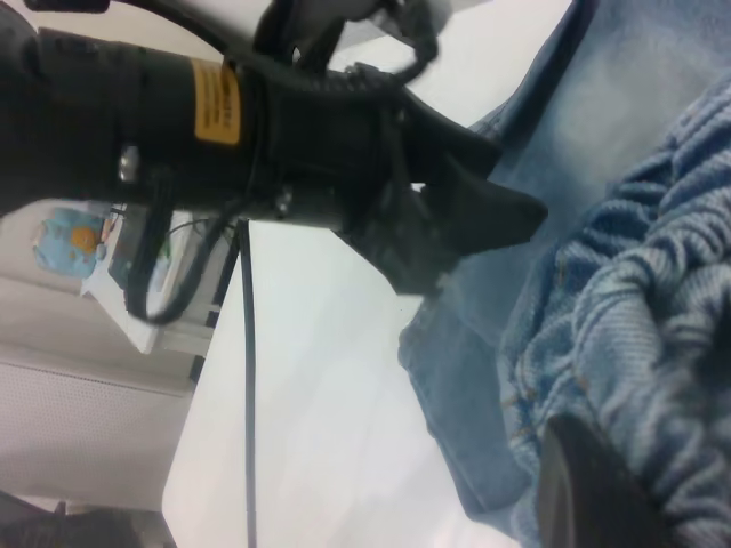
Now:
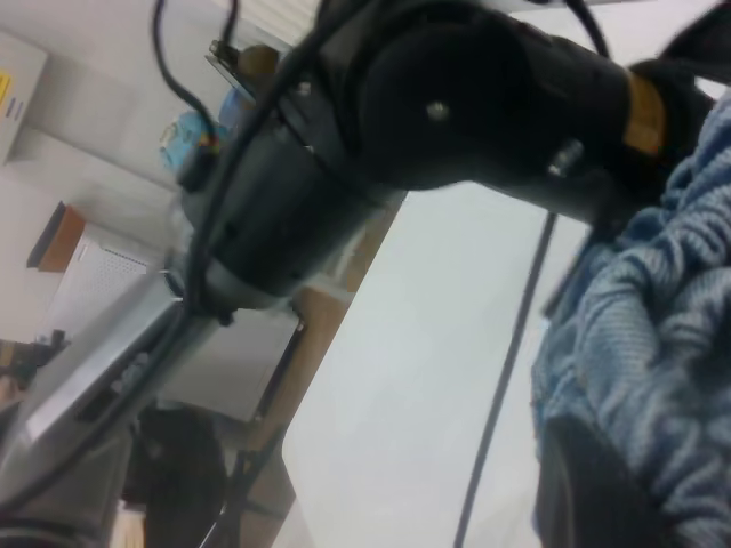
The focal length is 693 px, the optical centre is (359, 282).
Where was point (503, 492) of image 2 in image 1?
[329, 475]
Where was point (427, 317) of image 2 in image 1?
[266, 342]
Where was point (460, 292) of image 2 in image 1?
[288, 312]
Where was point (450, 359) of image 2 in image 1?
[284, 372]
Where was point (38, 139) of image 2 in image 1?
out of view
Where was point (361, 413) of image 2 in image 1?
[222, 447]
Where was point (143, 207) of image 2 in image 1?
[26, 310]
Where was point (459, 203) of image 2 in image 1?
[281, 235]
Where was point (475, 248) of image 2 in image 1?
[295, 270]
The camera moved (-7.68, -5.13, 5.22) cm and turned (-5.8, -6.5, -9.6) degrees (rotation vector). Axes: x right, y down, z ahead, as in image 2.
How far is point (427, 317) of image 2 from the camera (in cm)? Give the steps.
Same point in image 1: (266, 342)
Lens distortion: small
Corrected for the turn = (266, 342) rotated by (5.8, 6.5, 9.6) degrees = (342, 262)
Parallax in x = 342 - 427 = -85 px
Pixels from centre = 342 - 359 = -17 px
Depth = (focal length × move right - pixels from centre × move ahead) / parallax = (693 × (-7.68) - (-17) × 5.22) / (-85) = (-5322.24 - (-88.74)) / (-85) = -5233.5 / (-85) = 61.6 cm
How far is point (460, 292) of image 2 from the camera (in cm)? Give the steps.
Same point in image 1: (288, 312)
Lens distortion: small
Corrected for the turn = (288, 312) rotated by (5.8, 6.5, 9.6) degrees = (368, 236)
Parallax in x = 368 - 460 = -92 px
Pixels from centre = 368 - 359 = 9 px
Depth = (focal length × move right - pixels from centre × move ahead) / parallax = (693 × (-7.68) - 9 × 5.22) / (-92) = (-5322.24 - 46.98) / (-92) = -5369.22 / (-92) = 58.4 cm
